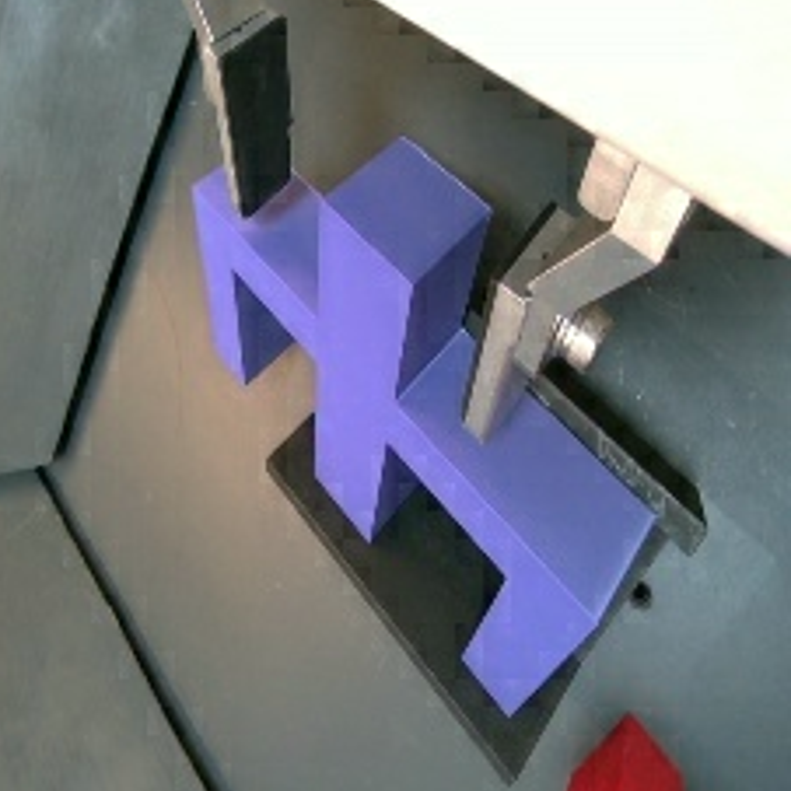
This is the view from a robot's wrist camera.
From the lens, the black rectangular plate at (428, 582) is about 19.7 cm away.
